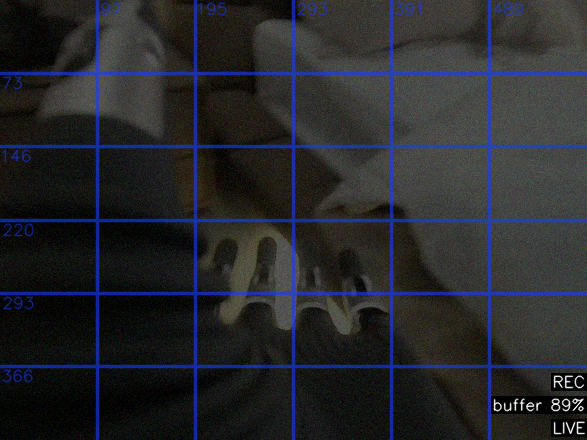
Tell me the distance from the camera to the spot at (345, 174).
0.585 m
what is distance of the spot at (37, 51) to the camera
0.450 m
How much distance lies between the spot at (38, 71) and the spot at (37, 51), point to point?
0.028 m
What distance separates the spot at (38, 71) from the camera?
0.453 m
